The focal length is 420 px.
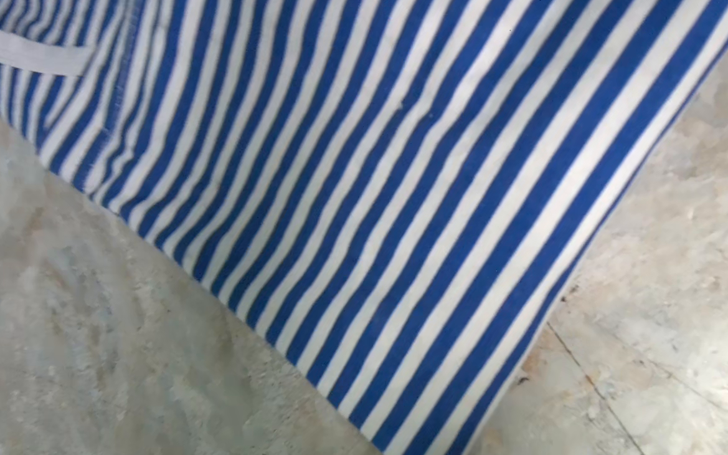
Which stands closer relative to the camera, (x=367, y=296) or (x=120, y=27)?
(x=367, y=296)

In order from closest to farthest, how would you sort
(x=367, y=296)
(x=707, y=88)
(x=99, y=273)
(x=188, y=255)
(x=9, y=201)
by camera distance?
(x=707, y=88)
(x=367, y=296)
(x=188, y=255)
(x=99, y=273)
(x=9, y=201)

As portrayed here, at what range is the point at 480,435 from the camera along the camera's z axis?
0.13m

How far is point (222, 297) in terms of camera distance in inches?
6.53

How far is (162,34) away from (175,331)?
0.357 ft

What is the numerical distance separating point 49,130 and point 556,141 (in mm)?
210

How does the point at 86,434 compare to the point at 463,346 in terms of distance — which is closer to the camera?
the point at 463,346

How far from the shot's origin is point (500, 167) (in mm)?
125

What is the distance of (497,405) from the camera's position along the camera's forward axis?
127 mm

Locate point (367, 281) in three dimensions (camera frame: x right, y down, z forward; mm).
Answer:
(1, 18, 143)

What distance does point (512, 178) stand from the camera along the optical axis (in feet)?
0.41

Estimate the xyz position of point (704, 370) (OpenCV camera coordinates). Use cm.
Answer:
(9.4, 3.7, 10.6)

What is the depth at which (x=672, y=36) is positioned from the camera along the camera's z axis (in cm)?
10.9

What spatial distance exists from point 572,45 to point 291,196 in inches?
3.92

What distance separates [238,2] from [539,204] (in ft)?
0.41

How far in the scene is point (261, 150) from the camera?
0.16m

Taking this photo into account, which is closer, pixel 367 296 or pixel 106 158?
pixel 367 296

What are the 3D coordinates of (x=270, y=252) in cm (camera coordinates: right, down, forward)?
(-3.4, 0.9, 15.7)

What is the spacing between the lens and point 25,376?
0.699 feet

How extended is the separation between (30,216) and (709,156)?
26.7 centimetres

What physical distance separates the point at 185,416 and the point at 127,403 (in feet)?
0.11

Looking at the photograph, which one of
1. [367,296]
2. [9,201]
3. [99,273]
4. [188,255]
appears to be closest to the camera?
[367,296]

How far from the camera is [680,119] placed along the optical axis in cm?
10.8
